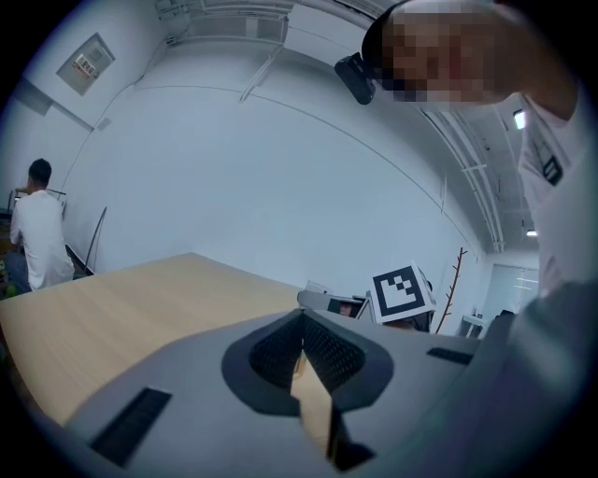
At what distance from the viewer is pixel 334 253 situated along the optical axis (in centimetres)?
103.0

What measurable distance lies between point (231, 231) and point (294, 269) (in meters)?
0.499

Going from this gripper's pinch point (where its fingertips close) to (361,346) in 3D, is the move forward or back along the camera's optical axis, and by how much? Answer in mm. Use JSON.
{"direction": "back", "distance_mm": 52}

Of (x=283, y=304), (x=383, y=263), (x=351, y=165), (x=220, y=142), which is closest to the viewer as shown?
(x=283, y=304)

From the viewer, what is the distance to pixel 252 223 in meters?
0.897

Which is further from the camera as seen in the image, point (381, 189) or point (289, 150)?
point (381, 189)

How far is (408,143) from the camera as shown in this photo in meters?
1.202

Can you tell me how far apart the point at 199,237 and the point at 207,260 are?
16.4cm

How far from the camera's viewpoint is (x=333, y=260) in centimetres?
103.1

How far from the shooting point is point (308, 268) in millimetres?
994

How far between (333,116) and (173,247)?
1.643 meters

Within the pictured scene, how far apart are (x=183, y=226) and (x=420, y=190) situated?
7.240 feet

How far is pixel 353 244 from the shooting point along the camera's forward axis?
1063mm

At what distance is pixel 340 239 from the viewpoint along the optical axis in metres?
1.036

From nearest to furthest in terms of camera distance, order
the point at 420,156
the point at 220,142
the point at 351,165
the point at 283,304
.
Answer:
the point at 283,304
the point at 220,142
the point at 351,165
the point at 420,156

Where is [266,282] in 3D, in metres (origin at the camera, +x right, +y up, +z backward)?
(-0.206, -0.269, -0.846)

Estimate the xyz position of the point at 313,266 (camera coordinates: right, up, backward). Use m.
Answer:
(0.099, -0.196, -1.001)

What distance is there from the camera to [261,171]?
0.890 metres

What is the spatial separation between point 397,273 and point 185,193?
1152 millimetres

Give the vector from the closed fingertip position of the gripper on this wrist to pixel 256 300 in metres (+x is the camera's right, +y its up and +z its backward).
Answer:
(-0.197, -0.213, -0.463)

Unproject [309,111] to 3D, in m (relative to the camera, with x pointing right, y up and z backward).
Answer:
(0.084, 1.077, -0.941)

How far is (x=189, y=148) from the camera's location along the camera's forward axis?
75.7 centimetres

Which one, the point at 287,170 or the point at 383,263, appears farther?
the point at 383,263

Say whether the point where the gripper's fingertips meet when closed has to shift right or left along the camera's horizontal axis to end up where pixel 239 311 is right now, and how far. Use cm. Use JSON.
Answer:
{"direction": "left", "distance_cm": 22.0}

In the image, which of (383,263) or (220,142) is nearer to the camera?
(220,142)

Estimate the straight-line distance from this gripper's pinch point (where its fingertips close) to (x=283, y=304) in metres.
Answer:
0.583

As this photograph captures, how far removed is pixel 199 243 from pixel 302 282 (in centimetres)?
76.0
